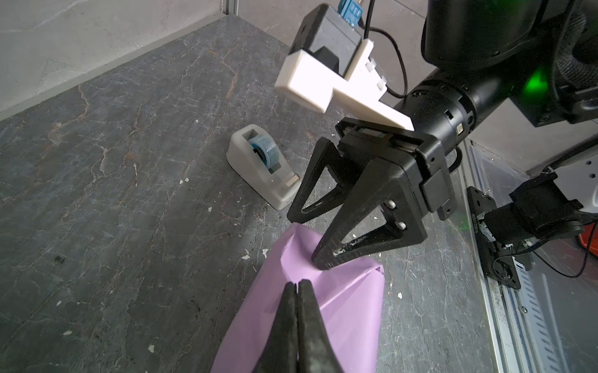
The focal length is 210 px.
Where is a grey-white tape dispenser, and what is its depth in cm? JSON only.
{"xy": [262, 165], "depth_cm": 28.9}
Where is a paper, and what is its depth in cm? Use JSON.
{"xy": [339, 310], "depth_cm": 12.7}
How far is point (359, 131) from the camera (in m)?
0.167
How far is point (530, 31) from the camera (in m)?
0.131
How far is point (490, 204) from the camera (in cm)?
47.7
